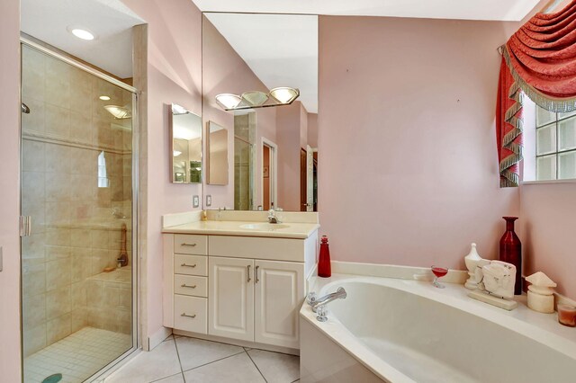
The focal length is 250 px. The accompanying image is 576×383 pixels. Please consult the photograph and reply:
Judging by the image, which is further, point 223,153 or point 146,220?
point 223,153

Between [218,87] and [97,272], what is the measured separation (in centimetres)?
183

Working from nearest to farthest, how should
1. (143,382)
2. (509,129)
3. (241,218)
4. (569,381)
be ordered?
(569,381)
(143,382)
(509,129)
(241,218)

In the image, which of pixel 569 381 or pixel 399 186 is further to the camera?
pixel 399 186

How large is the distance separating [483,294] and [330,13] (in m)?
2.32

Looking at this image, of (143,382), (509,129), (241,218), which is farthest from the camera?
(241,218)

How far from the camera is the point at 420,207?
1916 millimetres

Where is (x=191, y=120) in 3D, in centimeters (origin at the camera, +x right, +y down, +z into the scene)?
(-83, -61, 211)

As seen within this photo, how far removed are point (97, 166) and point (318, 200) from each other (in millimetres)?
1699

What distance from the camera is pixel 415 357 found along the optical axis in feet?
5.11

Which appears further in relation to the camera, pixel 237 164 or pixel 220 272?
pixel 237 164

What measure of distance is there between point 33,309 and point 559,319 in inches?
119

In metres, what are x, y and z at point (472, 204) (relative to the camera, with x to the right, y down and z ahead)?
(1.37, 0.10, 1.84)

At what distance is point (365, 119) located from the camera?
1989 mm

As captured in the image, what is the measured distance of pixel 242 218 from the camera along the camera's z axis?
7.33 feet

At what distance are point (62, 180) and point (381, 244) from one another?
7.87 ft

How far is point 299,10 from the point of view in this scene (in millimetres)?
2004

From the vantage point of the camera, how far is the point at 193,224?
6.77 feet

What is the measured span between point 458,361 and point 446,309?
273 mm

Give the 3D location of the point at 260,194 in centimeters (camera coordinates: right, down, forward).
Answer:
(-25, 3, 222)

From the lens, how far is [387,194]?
1.96 meters

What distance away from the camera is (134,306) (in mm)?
1695

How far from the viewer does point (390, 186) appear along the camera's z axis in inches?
77.0
